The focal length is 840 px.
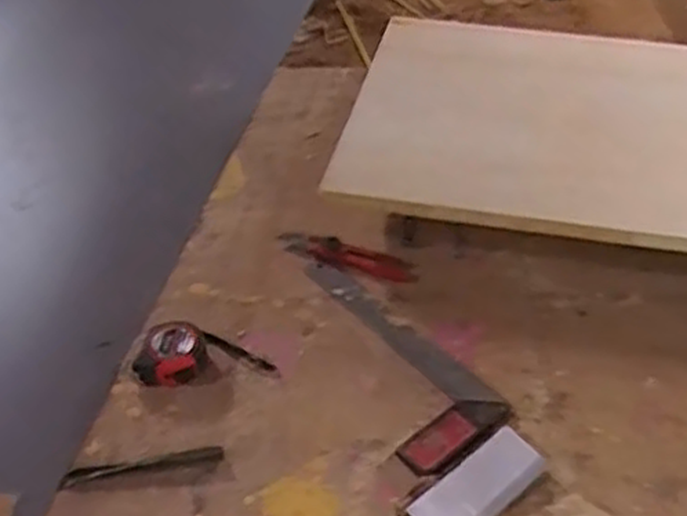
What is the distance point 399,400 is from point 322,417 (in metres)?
0.083

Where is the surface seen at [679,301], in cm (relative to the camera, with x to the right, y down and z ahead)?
(39.6, 5.1, 98.8)

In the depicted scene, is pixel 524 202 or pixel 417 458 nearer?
pixel 417 458

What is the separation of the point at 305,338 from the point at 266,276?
108 millimetres

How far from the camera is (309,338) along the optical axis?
94.1 cm

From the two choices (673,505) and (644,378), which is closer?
(673,505)

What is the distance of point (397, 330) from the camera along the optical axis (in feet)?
3.074

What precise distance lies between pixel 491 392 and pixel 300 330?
22.4cm

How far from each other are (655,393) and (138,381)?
0.543 metres

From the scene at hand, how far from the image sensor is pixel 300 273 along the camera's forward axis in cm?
101.2

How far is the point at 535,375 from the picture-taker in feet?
2.943

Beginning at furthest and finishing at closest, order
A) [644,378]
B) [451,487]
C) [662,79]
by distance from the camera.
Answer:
[662,79] → [644,378] → [451,487]

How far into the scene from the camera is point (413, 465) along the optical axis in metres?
0.803

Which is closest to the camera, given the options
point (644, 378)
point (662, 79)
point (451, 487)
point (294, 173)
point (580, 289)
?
point (451, 487)

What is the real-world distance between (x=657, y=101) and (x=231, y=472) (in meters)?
0.892

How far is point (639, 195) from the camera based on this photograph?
1.059 meters

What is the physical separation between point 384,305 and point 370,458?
0.206 metres

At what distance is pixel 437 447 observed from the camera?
818 millimetres

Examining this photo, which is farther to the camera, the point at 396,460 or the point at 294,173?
the point at 294,173

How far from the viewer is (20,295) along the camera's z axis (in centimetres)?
117.2

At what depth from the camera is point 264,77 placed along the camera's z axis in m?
1.343

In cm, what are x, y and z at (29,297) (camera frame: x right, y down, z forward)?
(-44.1, 5.5, 118.6)

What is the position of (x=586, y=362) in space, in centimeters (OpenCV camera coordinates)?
(26.7, 11.4, 92.0)
